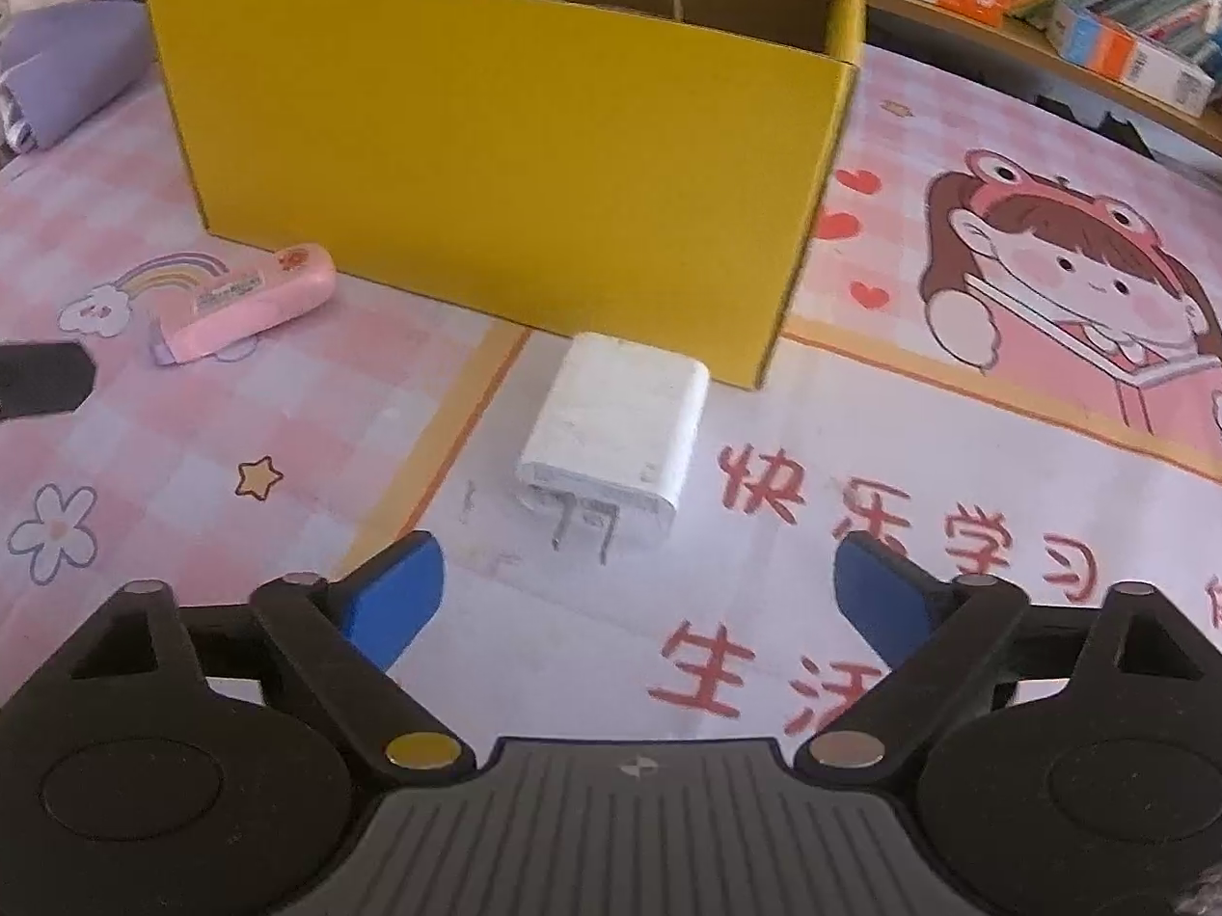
### The white plug adapter wider than 8 cm? (yes/no)
No.

### To get to the white plug adapter, does the yellow cardboard box @ (537,161) need to travel up or down in the frame?
Down.

